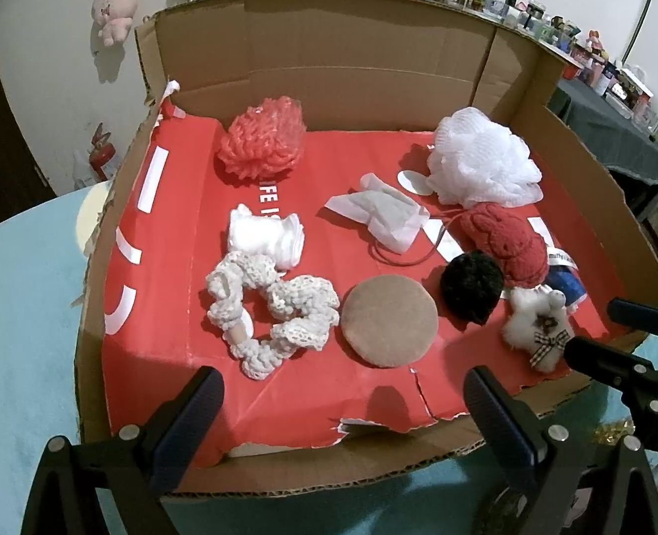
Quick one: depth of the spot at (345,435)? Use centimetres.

12.6 centimetres.

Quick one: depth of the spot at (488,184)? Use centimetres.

18.7 centimetres.

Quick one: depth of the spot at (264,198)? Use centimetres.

21.5 centimetres.

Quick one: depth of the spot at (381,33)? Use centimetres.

18.9 centimetres.

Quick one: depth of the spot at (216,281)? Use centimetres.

13.5 centimetres.

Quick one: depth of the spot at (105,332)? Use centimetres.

10.3 centimetres.

